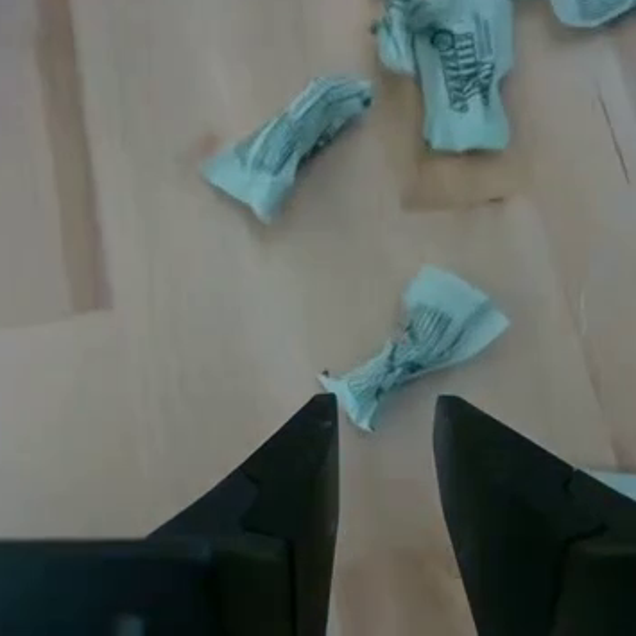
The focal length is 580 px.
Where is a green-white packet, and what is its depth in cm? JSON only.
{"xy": [253, 169], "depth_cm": 16.5}
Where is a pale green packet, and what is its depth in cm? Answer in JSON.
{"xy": [452, 319], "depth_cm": 15.8}
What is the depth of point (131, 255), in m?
0.164
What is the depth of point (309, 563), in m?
0.067
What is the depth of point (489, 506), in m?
0.078
